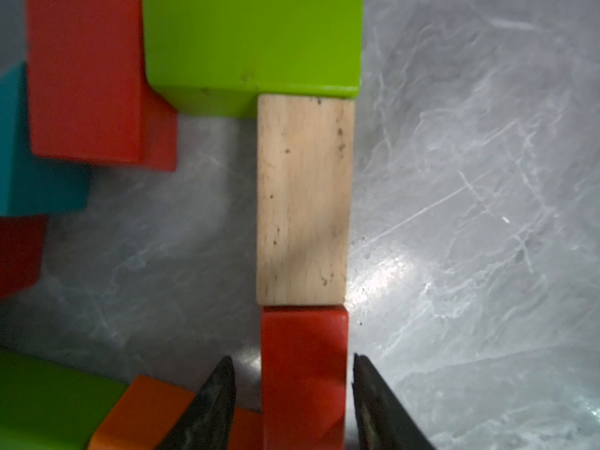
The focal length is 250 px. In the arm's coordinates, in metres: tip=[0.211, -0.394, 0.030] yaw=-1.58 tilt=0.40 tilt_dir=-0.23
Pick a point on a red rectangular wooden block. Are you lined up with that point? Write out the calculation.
Red rectangular wooden block: pixel (303, 370)
Where the gripper would land: (302, 368)
Offset right in the image ~ -0.001 m
Offset up in the image ~ 0.007 m
Image right, in the arm's axes = (cos(yaw), sin(yaw)) = (cos(-1.58), sin(-1.58)) = (-0.009, -1.000)
Image up, in the arm's axes = (-sin(yaw), cos(yaw)) = (1.000, -0.009)
Move = offset right * image right + offset up * image up = -0.001 * (-0.009, -1.000) + 0.007 * (1.000, -0.009) = (0.007, 0.001) m
New position = tip + move = (0.211, -0.394) + (0.007, 0.001) = (0.218, -0.393) m
Distance to move = sqrt(0.007**2 + 0.001**2) = 0.007 m
Lined up (within 0.02 m)? 0.007 < 0.02, so yes
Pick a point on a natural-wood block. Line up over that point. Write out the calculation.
Natural-wood block: pixel (303, 198)
Where the gripper would land: (302, 368)
Offset right in the image ~ -0.001 m
Offset up in the image ~ 0.059 m
Image right, in the arm's axes = (cos(yaw), sin(yaw)) = (cos(-1.58), sin(-1.58)) = (-0.009, -1.000)
Image up, in the arm's axes = (-sin(yaw), cos(yaw)) = (1.000, -0.009)
Move = offset right * image right + offset up * image up = -0.001 * (-0.009, -1.000) + 0.059 * (1.000, -0.009) = (0.059, 0.000) m
New position = tip + move = (0.211, -0.394) + (0.059, 0.000) = (0.270, -0.394) m
Distance to move = sqrt(0.059**2 + 0.000**2) = 0.059 m
Lined up to begin with (within 0.02 m)? 0.059 >= 0.02, so no
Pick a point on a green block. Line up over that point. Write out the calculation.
Green block: pixel (254, 47)
Where the gripper would land: (302, 368)
Offset right in the image ~ -0.014 m
Offset up in the image ~ 0.099 m
Image right, in the arm's axes = (cos(yaw), sin(yaw)) = (cos(-1.58), sin(-1.58)) = (-0.009, -1.000)
Image up, in the arm's axes = (-sin(yaw), cos(yaw)) = (1.000, -0.009)
Move = offset right * image right + offset up * image up = -0.014 * (-0.009, -1.000) + 0.099 * (1.000, -0.009) = (0.099, 0.013) m
New position = tip + move = (0.211, -0.394) + (0.099, 0.013) = (0.310, -0.381) m
Distance to move = sqrt(0.099**2 + 0.013**2) = 0.100 m
Lined up to begin with (within 0.02 m)? 0.100 >= 0.02, so no
